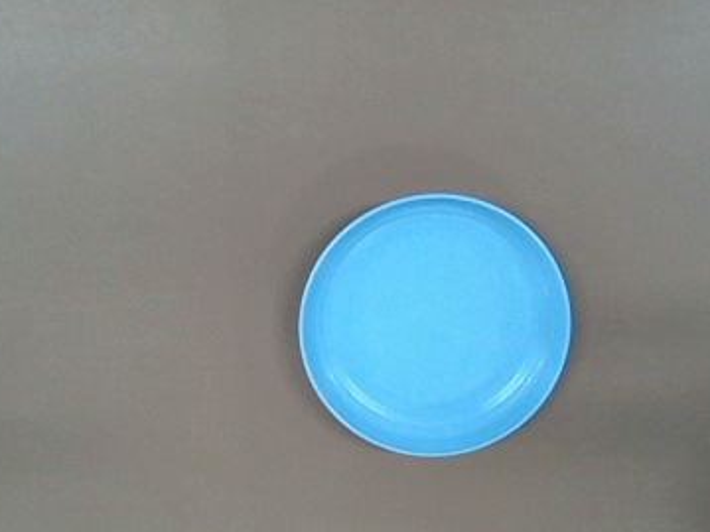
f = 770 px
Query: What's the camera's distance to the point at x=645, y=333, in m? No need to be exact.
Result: The depth is 0.58 m.
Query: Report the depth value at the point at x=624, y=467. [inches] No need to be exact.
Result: That's 24 in.
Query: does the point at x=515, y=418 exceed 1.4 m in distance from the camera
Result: No
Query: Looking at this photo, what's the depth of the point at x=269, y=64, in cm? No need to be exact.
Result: 55 cm from the camera.
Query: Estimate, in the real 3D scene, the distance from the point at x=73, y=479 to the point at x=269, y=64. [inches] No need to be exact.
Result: My estimate is 14 in.
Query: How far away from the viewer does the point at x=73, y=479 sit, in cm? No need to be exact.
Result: Roughly 61 cm from the viewpoint.
